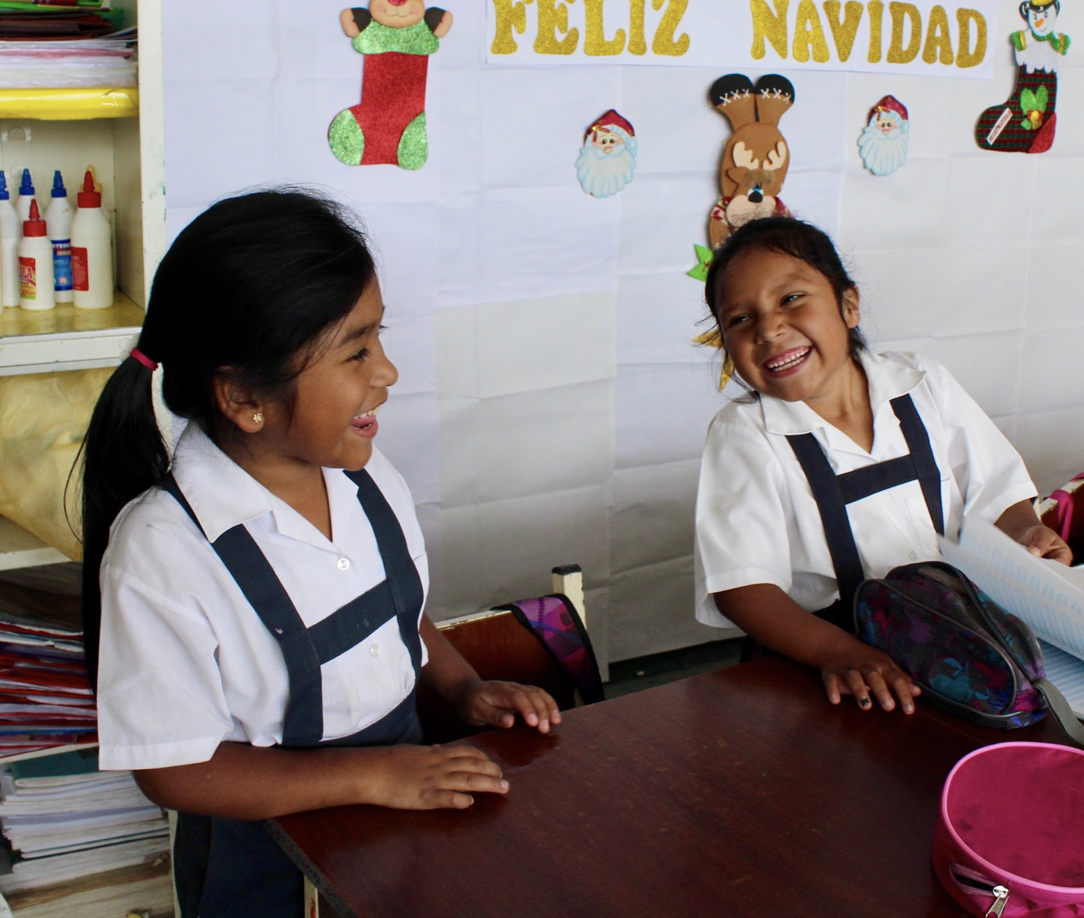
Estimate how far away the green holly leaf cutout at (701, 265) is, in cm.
252.5
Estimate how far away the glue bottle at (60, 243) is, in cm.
172.9
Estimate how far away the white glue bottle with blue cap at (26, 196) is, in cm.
174.2
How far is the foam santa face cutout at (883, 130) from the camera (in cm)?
265.6
